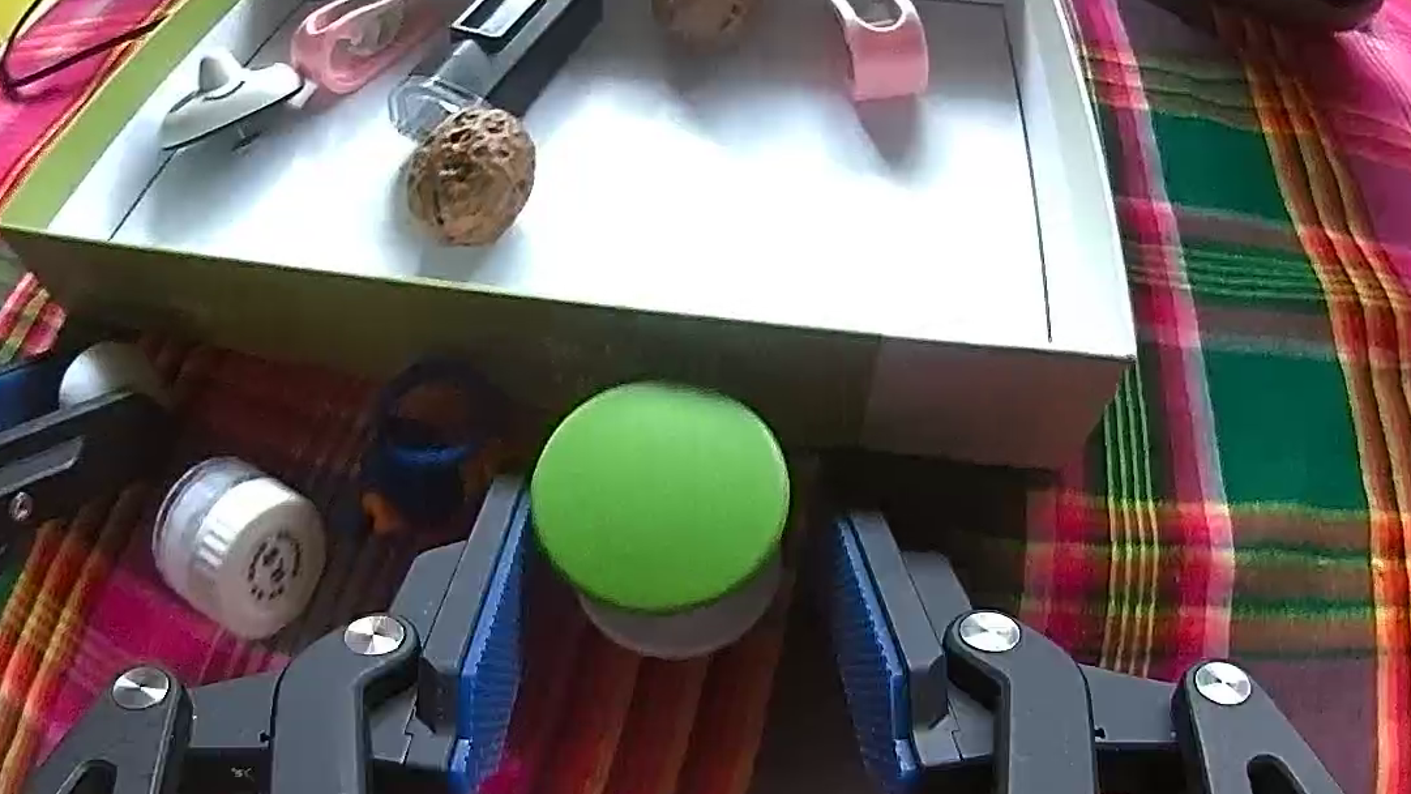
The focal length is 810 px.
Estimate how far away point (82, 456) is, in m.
0.116
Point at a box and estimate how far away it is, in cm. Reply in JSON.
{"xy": [898, 278], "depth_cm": 15.3}
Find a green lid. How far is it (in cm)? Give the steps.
Location: (659, 490)
Endpoints: (535, 468), (782, 529)
Size in the image = sqrt((782 - 535)^2 + (529 - 468)^2) = 254 px
Physical size ≈ 3.3 cm
Distance = focal length * physical size / size in the image = 810 * 3.3 / 254 = 10.5 cm
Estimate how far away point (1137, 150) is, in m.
0.172
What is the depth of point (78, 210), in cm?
17.3
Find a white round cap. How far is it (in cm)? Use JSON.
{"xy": [238, 543], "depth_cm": 10.6}
